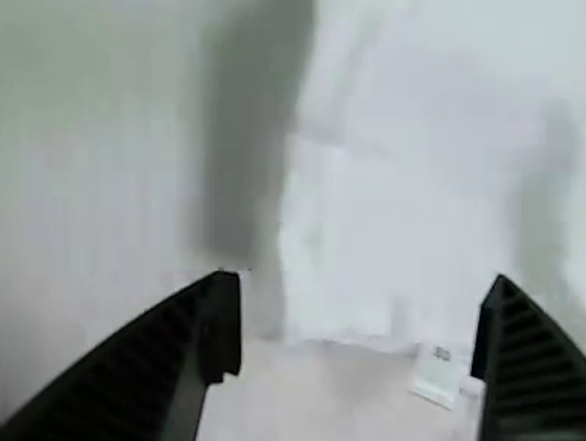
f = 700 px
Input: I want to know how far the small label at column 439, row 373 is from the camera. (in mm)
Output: About 223 mm.
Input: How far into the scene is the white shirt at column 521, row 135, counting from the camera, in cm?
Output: About 21.0 cm.
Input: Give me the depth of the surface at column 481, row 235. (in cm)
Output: About 21.5 cm.
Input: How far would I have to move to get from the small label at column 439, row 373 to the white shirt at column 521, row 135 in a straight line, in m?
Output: About 0.078 m.
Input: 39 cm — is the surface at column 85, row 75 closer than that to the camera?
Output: Yes.
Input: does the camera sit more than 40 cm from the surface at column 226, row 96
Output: No.
